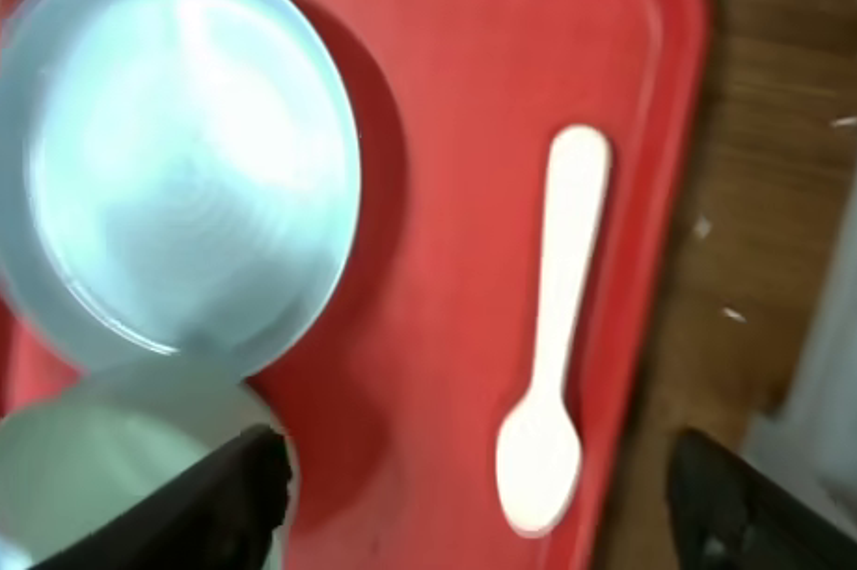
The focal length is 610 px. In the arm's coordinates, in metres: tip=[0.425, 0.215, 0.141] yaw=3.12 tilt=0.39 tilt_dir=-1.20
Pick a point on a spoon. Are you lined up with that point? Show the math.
Spoon: at (539, 447)
Going straight down, the gripper lands at: (534, 296)
Gap right in the image ≈ 0.003 m
Gap up in the image ≈ -0.059 m
Image right, in the arm's axes = (cos(yaw), sin(yaw)) = (cos(3.12), sin(3.12)) = (-1.000, 0.022)
Image up, in the arm's axes = (-sin(yaw), cos(yaw)) = (-0.022, -1.000)
Move = gap right × image right + gap up × image up = 0.003 × (-1.000, 0.022) + (-0.059) × (-0.022, -1.000) = (-0.002, 0.059) m
New position = tip + move = (0.425, 0.215) + (-0.002, 0.059) = (0.423, 0.274) m
Distance to move = √((-0.002)² + 0.059²) = 0.059 m
Lined up (within 0.02 m)? 0.059 ≥ 0.02, so no
